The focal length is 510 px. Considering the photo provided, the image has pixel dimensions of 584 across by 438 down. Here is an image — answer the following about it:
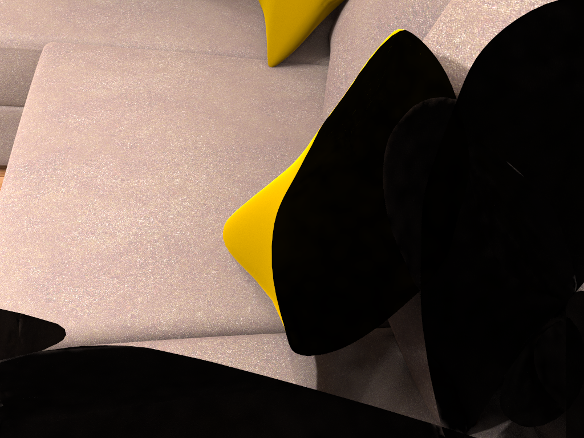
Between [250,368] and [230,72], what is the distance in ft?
3.12

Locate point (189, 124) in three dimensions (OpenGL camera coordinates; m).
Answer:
(-0.26, 0.24, -1.26)

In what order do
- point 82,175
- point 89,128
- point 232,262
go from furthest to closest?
point 89,128, point 82,175, point 232,262

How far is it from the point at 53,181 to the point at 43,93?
0.35 metres

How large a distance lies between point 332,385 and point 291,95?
0.89 m

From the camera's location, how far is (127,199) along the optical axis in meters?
1.06

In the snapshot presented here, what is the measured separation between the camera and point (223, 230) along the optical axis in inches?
41.7

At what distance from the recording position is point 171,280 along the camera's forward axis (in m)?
0.96

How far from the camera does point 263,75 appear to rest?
154 centimetres

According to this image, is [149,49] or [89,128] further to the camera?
[149,49]

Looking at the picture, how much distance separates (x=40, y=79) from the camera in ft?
4.36

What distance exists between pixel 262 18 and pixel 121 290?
3.94 ft

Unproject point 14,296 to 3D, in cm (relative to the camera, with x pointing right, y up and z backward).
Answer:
(-49, -14, -89)

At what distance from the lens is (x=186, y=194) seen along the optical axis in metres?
1.10

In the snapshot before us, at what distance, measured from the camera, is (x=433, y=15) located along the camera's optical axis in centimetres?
124

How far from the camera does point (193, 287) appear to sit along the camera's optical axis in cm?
96

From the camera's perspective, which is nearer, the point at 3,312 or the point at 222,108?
the point at 3,312

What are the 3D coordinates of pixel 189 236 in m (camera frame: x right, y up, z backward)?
(-0.21, -0.04, -1.03)

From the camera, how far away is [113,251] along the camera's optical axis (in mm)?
975

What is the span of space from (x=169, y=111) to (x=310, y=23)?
21.4 inches

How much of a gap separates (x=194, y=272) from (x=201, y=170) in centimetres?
28

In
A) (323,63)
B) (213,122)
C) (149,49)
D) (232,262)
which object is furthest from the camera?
(323,63)

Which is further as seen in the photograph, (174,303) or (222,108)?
(222,108)
